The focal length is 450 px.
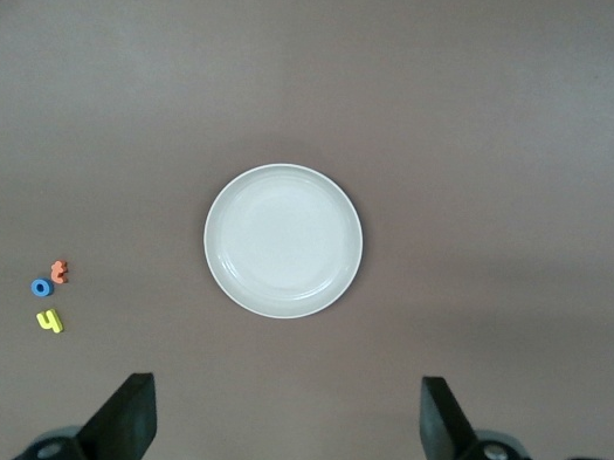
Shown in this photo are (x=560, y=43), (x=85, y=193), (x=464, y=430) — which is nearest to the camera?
(x=464, y=430)

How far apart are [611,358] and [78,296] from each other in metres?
0.728

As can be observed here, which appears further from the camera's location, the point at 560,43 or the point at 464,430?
the point at 560,43

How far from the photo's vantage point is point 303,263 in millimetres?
593

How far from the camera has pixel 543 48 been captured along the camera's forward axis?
52.5cm

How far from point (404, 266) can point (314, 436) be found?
279mm

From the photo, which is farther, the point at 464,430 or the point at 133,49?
the point at 133,49

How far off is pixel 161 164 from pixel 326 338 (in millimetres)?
317

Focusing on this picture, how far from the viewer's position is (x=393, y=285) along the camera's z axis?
0.595m

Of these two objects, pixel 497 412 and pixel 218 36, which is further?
pixel 497 412

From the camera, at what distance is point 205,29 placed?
550mm

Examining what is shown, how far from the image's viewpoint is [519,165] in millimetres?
553

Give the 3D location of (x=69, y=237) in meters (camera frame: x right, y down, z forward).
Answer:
(-0.319, 0.009, 0.616)

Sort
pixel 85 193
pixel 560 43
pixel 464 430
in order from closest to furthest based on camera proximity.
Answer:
1. pixel 464 430
2. pixel 560 43
3. pixel 85 193

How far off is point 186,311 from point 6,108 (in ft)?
1.150

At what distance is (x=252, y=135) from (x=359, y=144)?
0.136 meters

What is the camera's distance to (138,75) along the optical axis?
56.7cm

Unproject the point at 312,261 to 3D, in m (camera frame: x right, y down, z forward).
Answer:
(0.008, 0.041, 0.592)

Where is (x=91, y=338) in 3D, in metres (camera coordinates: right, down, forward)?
(-0.301, 0.152, 0.643)

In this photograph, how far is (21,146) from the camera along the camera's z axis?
0.596m

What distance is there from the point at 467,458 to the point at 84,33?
0.628 metres

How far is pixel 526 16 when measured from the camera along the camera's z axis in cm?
52.0

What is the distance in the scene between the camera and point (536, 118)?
0.541 m
